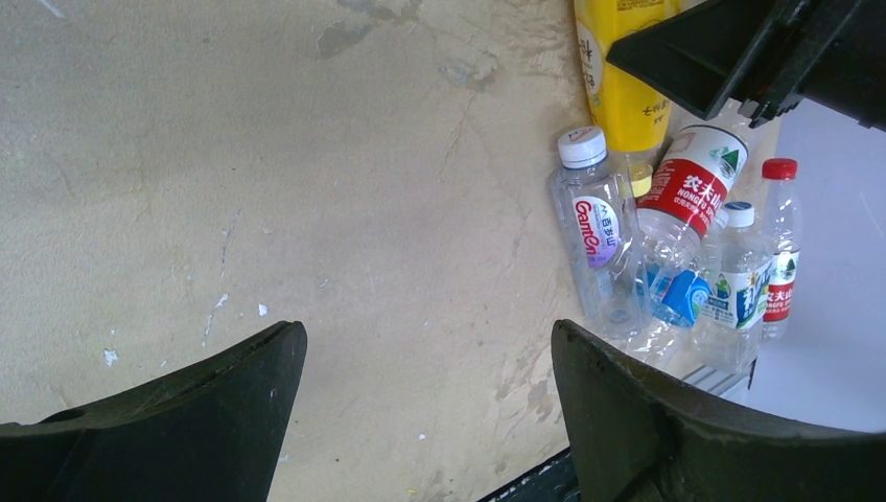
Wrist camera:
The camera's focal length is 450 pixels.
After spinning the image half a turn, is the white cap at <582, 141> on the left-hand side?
yes
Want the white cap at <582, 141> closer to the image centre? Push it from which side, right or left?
right
